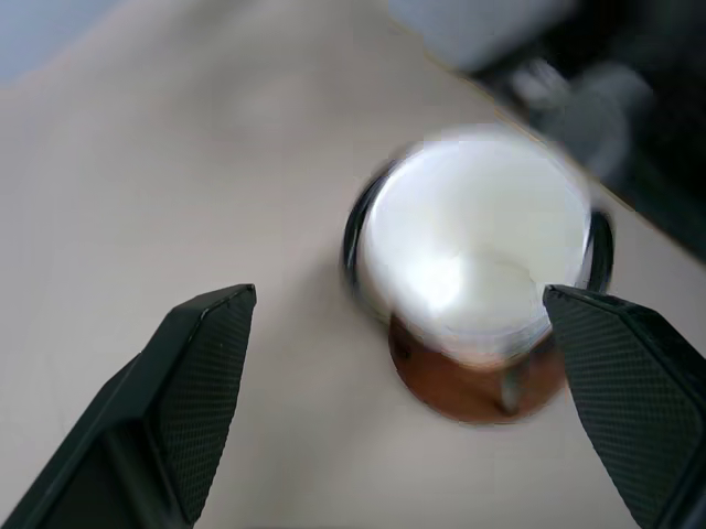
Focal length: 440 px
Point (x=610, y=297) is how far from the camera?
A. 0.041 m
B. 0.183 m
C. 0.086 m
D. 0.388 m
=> C
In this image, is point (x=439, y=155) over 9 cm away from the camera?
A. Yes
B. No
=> A
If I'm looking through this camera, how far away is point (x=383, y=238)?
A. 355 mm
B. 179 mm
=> B
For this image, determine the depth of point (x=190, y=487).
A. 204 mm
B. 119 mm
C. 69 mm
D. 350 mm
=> C
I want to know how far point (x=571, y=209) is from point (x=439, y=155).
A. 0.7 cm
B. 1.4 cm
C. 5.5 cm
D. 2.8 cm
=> C
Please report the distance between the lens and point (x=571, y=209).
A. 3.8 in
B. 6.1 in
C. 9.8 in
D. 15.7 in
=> B
